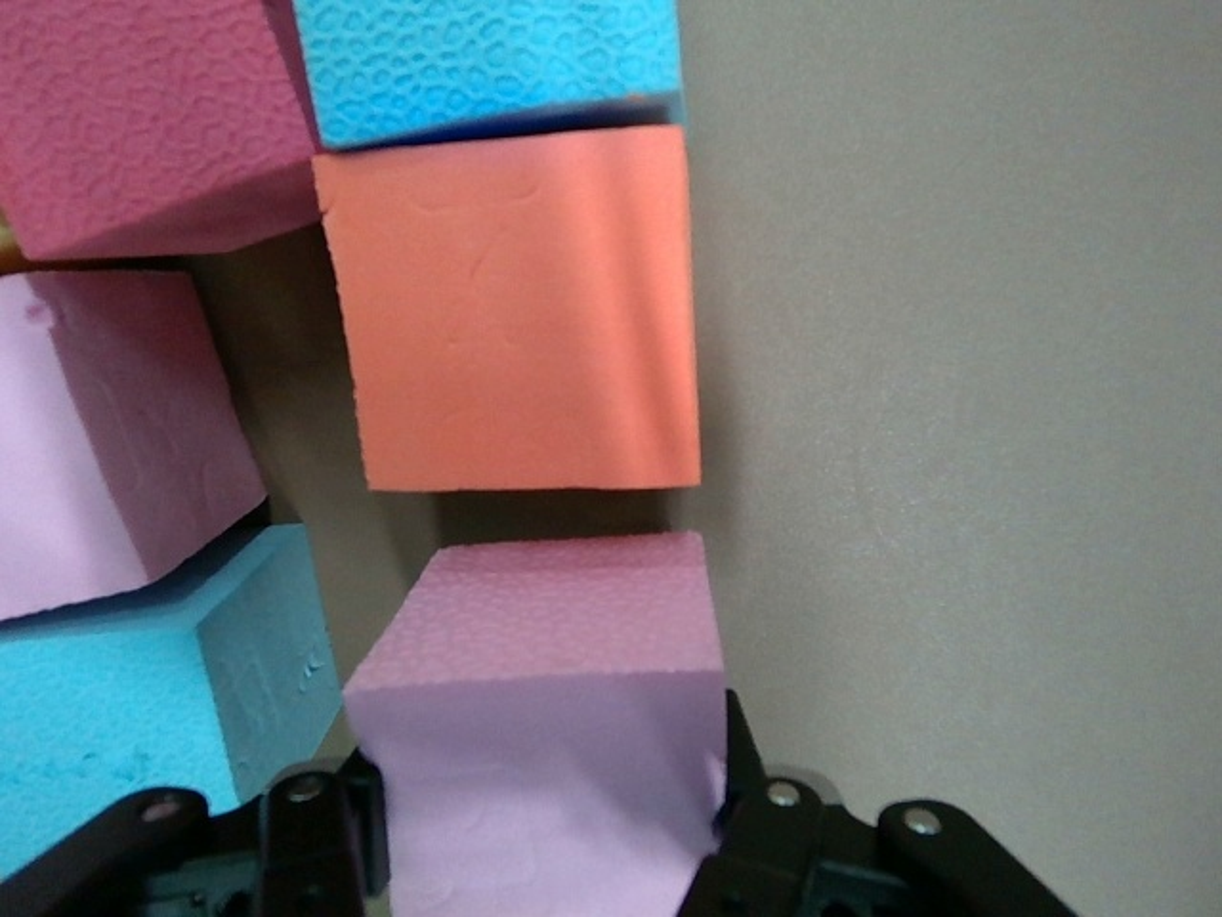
Q: In image coordinates where y increases downward, which object has the bigger y value: the light blue block at (417,71) or the pale pink block at (537,705)?
A: The pale pink block
Q: If you swept your gaze across the photo from one side edge to the other, which edge, left or right, should you start from to reach the light blue block at (417,71) as early as possible?
A: Left
Q: Which of the pale pink block at (537,705) or the orange block at (516,272) sits with a smaller gap to the image's upper border?
A: The orange block
